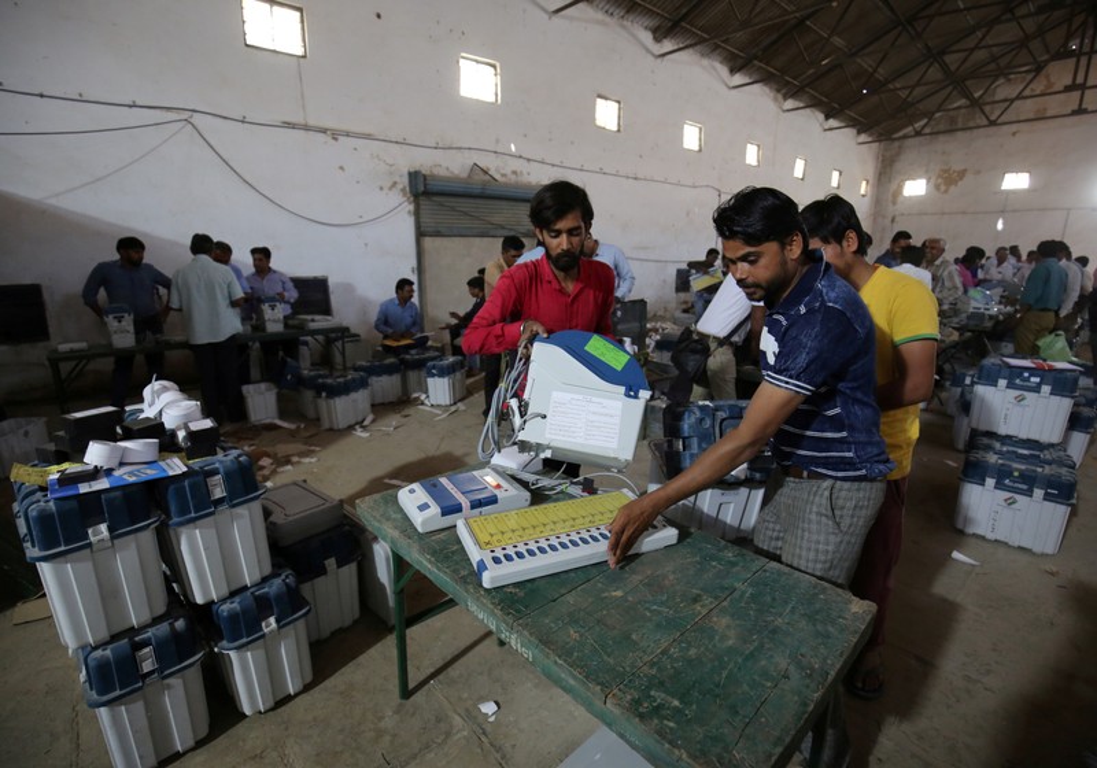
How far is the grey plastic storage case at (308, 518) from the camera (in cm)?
212.5
